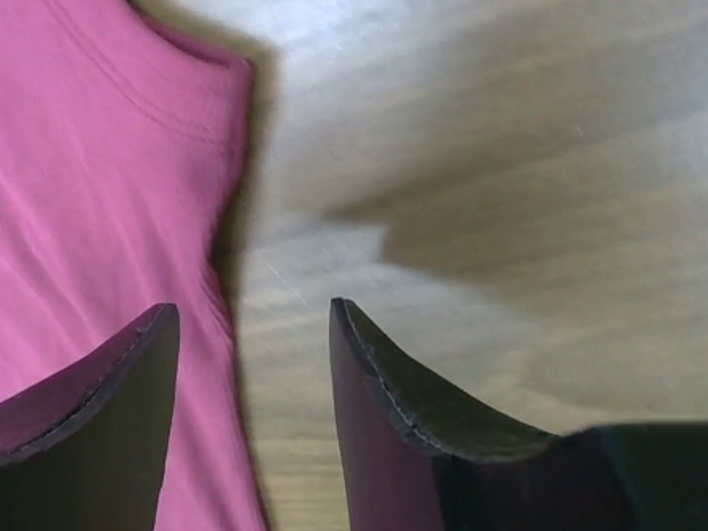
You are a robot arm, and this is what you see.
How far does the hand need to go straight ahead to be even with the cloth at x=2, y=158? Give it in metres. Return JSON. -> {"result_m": 0.072}
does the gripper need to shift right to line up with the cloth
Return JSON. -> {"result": false}
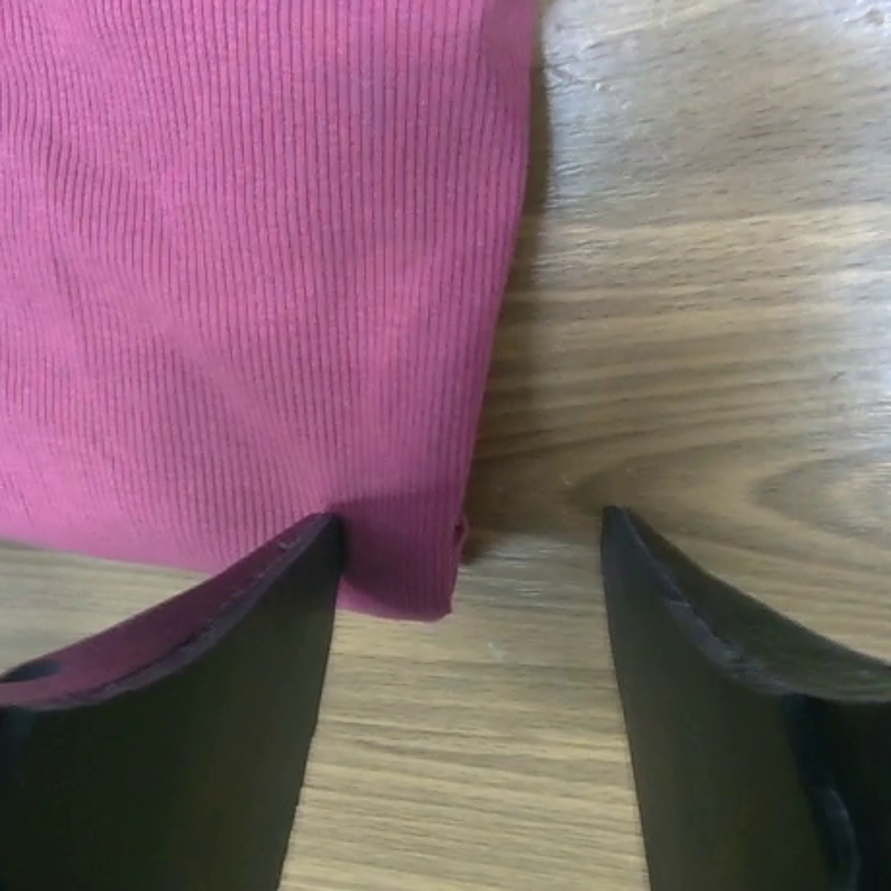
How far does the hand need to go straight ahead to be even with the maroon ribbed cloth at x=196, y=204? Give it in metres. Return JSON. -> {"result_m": 0.038}
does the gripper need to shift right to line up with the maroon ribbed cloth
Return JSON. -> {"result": false}
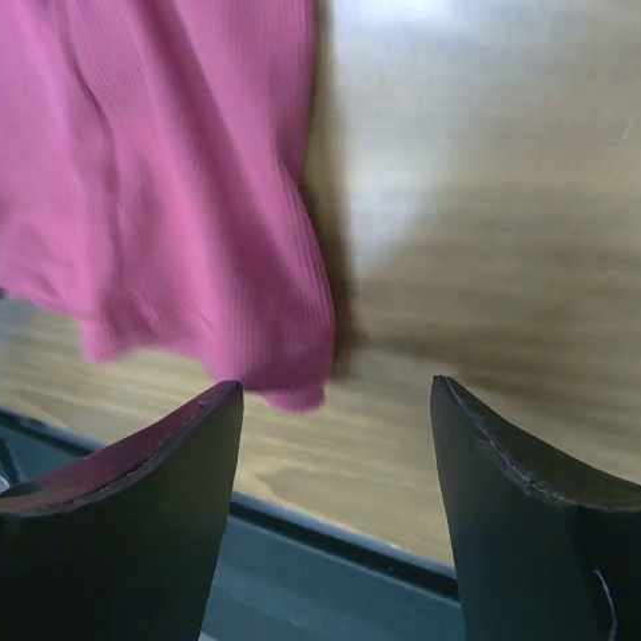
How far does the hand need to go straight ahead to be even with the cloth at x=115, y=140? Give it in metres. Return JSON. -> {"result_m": 0.068}
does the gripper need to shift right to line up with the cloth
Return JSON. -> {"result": false}
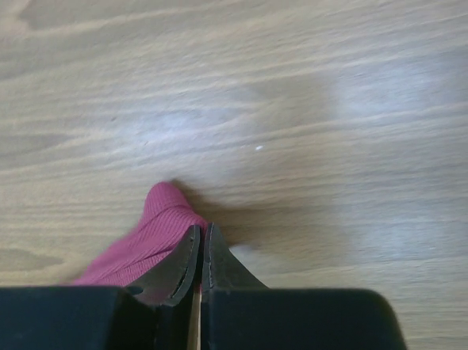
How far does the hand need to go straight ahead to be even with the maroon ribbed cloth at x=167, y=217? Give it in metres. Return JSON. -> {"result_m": 0.017}
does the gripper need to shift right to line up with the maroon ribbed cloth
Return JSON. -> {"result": false}
